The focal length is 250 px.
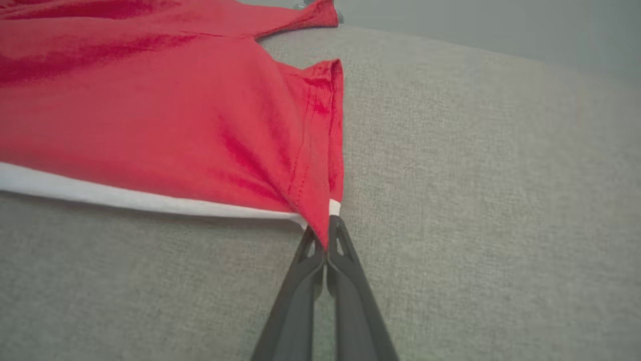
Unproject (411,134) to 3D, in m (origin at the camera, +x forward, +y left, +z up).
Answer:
(0.160, -0.058, 0.044)

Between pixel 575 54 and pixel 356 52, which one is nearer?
pixel 356 52

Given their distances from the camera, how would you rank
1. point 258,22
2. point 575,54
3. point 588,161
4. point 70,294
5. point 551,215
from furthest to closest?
point 575,54, point 258,22, point 588,161, point 551,215, point 70,294

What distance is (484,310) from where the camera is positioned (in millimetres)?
112

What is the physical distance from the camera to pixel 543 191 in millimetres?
141

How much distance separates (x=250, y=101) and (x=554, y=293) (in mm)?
193

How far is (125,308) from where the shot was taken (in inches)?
4.28

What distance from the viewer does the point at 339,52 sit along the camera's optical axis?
0.687 ft

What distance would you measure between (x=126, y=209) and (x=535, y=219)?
8.60 inches

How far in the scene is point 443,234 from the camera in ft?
0.413

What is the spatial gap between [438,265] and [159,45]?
245 mm

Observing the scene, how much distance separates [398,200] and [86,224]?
164 mm

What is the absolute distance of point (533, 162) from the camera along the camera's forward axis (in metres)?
0.151

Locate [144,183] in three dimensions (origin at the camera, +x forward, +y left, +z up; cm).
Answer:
(12.8, 9.3, 1.0)

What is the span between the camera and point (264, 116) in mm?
147

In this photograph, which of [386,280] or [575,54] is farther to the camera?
[575,54]

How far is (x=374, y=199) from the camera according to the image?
134 millimetres

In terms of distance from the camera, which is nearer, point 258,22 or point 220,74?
point 220,74

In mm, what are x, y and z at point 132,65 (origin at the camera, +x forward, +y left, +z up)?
(174, 137, 98)

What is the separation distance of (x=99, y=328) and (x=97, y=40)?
19.8cm

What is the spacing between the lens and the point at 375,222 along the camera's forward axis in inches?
5.02

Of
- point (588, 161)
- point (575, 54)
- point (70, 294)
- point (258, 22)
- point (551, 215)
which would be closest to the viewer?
point (70, 294)

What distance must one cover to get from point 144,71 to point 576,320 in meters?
0.293
